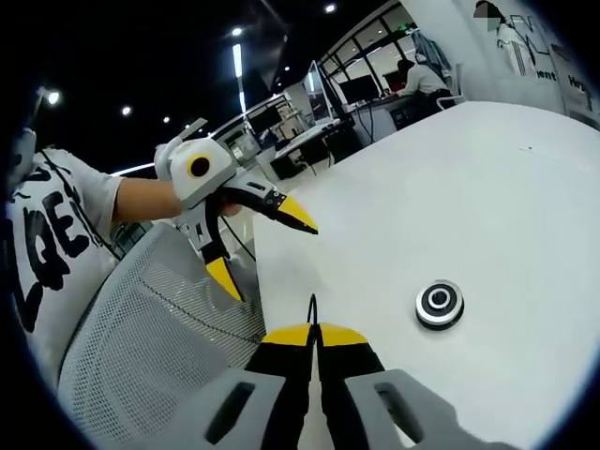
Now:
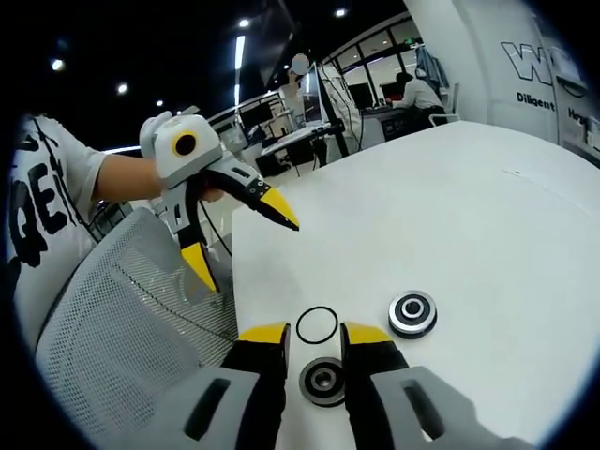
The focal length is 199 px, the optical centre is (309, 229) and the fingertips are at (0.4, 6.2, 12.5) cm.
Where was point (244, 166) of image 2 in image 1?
[258, 179]
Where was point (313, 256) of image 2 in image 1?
[336, 254]
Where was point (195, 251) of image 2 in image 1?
[218, 266]
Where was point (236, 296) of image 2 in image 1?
[263, 300]
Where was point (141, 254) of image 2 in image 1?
[164, 268]
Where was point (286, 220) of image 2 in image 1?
[304, 226]
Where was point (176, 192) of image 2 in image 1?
[196, 211]
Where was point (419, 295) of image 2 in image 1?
[445, 284]
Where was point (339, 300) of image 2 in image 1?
[365, 296]
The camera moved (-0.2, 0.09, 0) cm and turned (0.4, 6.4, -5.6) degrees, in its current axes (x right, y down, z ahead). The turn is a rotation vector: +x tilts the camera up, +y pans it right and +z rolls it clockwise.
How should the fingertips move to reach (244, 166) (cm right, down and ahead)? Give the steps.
Match in image 1: (258, 179)
Lens distortion: small
Without the rotation = (258, 179) rotated by (-0.4, -6.4, 5.6) degrees = (239, 173)
Parallax in y = 173 - 166 = 7 px, too small to triangulate
Depth by eye: about 20.4 cm
Right of the camera: about -7.2 cm
Down from the camera: about -7.0 cm
Offset = (right, down, depth) - fingertips = (-7.2, -7.0, 20.4) - (0.4, 6.2, 12.5) = (-7.6, -13.2, 7.9) cm
Would closing now pinch that exact spot? no
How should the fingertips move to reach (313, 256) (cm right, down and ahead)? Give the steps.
Match in image 1: (336, 254)
Lens distortion: small
Without the rotation = (336, 254) rotated by (-0.4, -6.4, 5.6) degrees = (311, 257)
Parallax in x = 311 - 313 = -2 px, too small to triangulate
Depth by eye: about 27.0 cm
Right of the camera = (x - centre x) * depth / focal length = (313 - 309) * 27.0 / 199 = 0.5 cm
Down from the camera = (y - centre y) * depth / focal length = (256 - 229) * 27.0 / 199 = 3.7 cm
Offset = (right, down, depth) - fingertips = (0.5, 3.7, 27.0) - (0.4, 6.2, 12.5) = (0.1, -2.5, 14.5) cm
Would closing now pinch that exact spot? no
